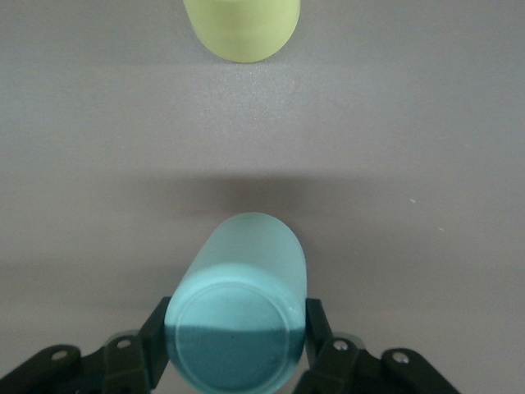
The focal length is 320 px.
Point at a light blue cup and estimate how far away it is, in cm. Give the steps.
Position in the image: (234, 322)
Edge pixels: (169, 303), (304, 303)
Span in pixels = 304 - 169 = 135 px
Actual span ≈ 5.4 cm
Depth = focal length · actual span / span in pixels = 320 · 5.4 / 135 = 12.8 cm
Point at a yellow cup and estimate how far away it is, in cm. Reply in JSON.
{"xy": [243, 30], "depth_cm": 17.1}
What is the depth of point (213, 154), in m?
0.228
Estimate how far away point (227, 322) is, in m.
0.121
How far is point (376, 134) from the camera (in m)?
0.224
